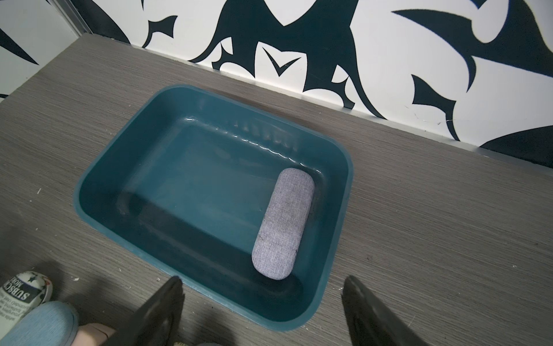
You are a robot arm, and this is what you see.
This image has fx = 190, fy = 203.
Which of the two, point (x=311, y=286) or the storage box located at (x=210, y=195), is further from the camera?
storage box located at (x=210, y=195)
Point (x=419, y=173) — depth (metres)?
0.359
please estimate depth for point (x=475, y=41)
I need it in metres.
0.283
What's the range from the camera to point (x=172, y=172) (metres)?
0.345
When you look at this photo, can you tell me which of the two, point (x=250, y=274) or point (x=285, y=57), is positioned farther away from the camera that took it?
point (x=285, y=57)
